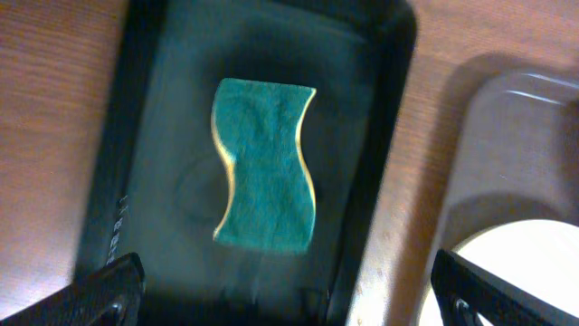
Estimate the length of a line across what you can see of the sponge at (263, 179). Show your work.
Actual size ≈ 11.4 cm
Edges: (263, 82), (263, 250)
Size in the image = 250 − 82 = 168 px
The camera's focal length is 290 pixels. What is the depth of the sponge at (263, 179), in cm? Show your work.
Depth = focal length × actual size ÷ size in the image = 290 × 11.4 ÷ 168 = 19.7 cm
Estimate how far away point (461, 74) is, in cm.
23.9
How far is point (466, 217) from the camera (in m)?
0.24
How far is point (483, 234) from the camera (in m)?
0.22
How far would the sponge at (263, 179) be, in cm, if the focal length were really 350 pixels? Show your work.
Depth = focal length × actual size ÷ size in the image = 350 × 11.4 ÷ 168 = 23.8 cm
